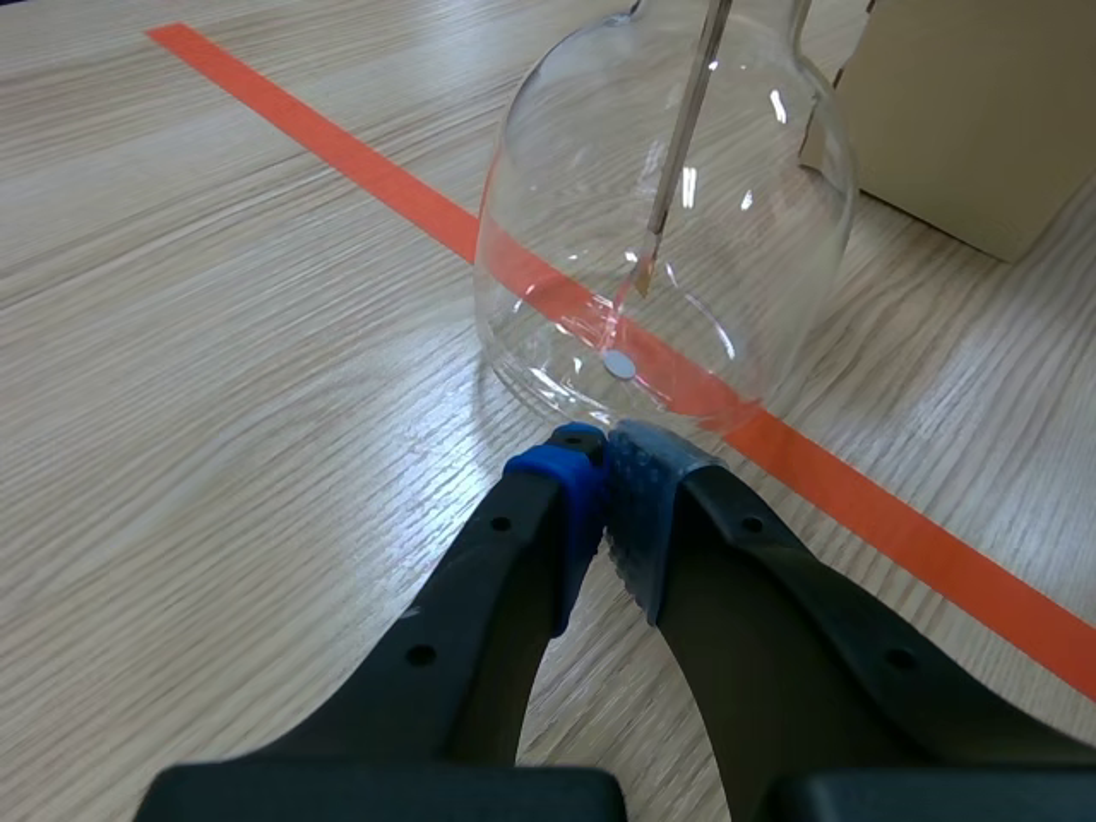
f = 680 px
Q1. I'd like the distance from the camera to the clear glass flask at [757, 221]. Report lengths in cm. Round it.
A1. Maybe 15 cm.

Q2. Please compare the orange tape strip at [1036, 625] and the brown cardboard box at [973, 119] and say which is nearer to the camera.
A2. The orange tape strip, by the look of it.

